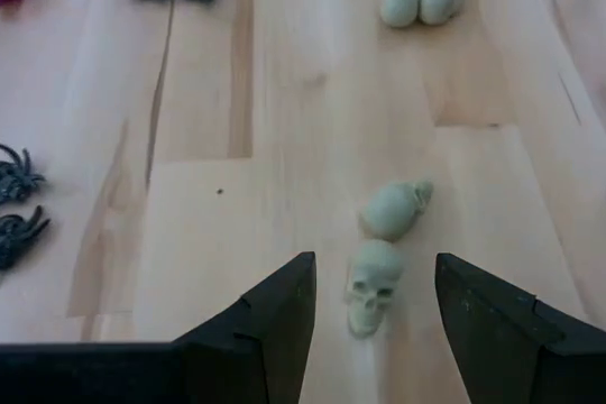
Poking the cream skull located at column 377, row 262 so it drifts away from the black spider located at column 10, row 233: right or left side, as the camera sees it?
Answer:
Left.
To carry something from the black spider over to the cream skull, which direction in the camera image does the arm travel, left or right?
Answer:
Right.
